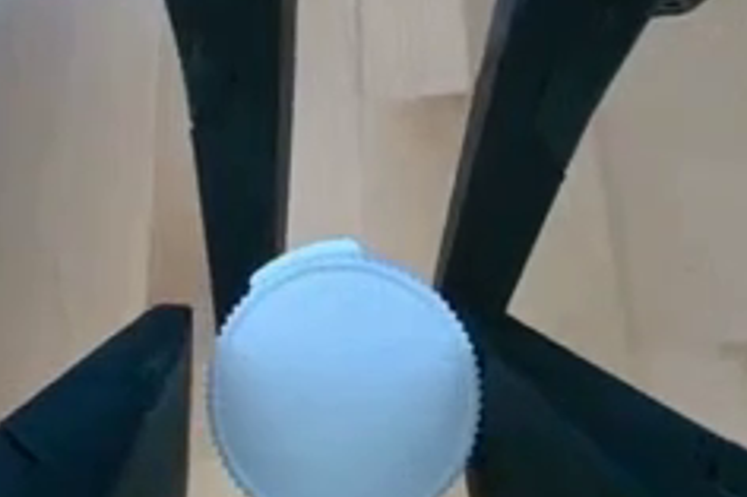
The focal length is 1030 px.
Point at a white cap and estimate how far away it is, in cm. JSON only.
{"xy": [343, 378], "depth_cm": 9.4}
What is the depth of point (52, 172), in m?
0.466
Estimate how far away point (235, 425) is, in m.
0.096
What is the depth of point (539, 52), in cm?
12.4
